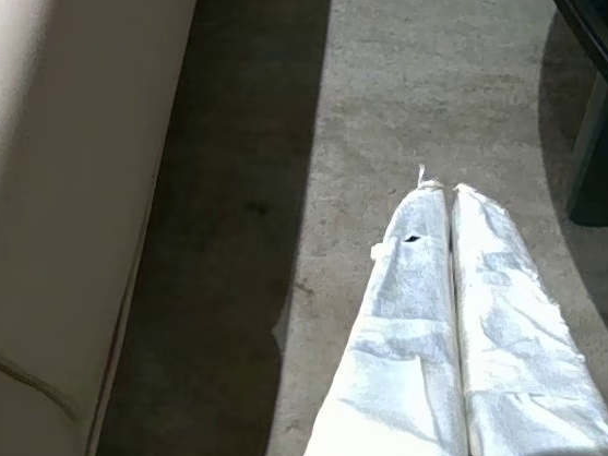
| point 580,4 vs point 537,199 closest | Point 580,4. |
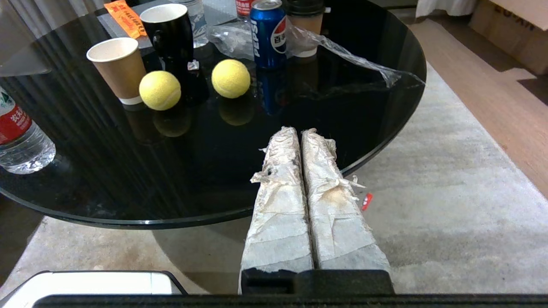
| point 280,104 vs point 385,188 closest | Point 280,104. |
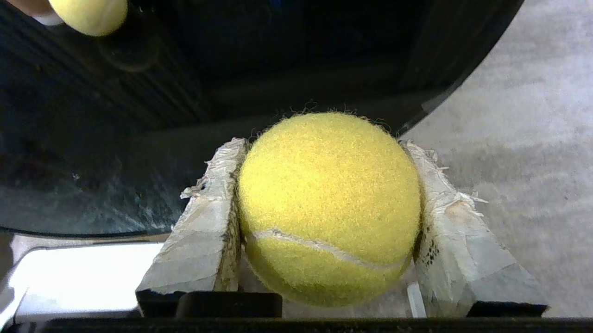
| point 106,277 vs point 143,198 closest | Point 143,198. |
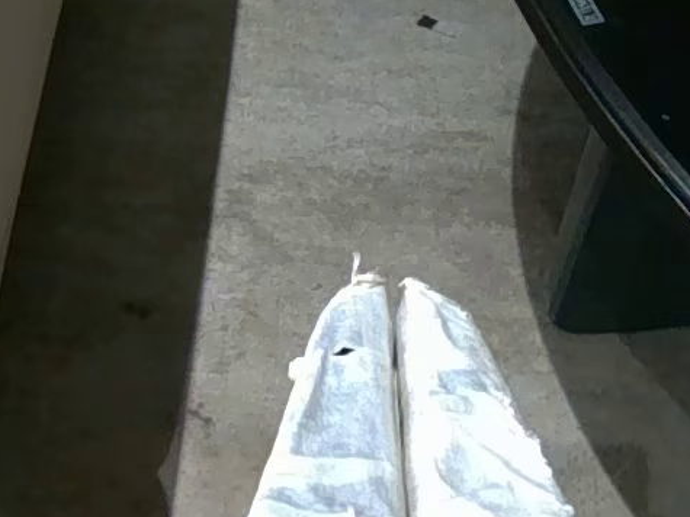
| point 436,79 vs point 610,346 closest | Point 610,346. |
